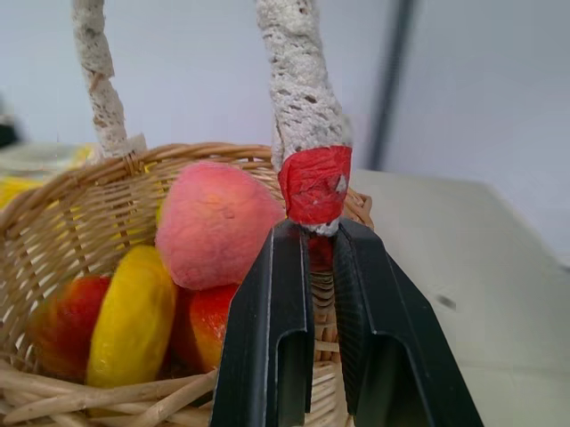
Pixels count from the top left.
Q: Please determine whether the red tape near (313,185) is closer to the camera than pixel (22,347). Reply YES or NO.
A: YES
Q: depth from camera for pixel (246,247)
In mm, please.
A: 177 millimeters
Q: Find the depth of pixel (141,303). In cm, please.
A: 17 centimeters
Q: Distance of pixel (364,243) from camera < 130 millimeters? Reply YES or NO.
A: YES
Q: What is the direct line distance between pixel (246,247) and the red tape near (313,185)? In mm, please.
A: 100 millimeters
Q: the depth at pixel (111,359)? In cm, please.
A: 15 centimeters
